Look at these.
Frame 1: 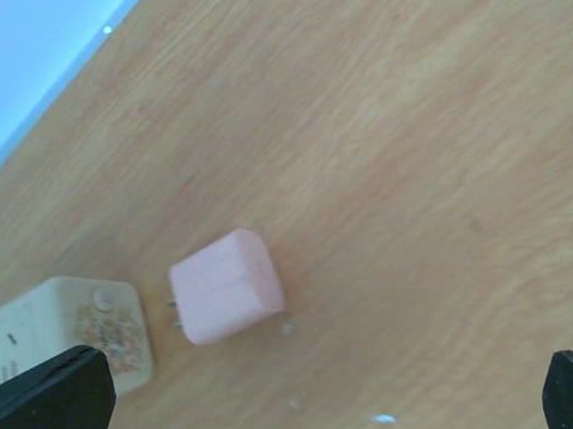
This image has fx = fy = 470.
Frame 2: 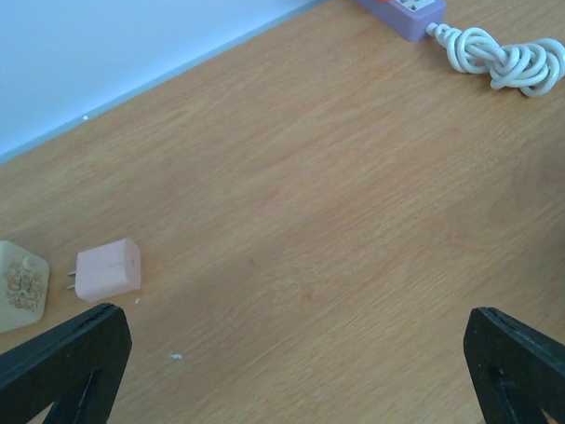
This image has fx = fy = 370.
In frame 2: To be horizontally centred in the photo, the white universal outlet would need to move left.
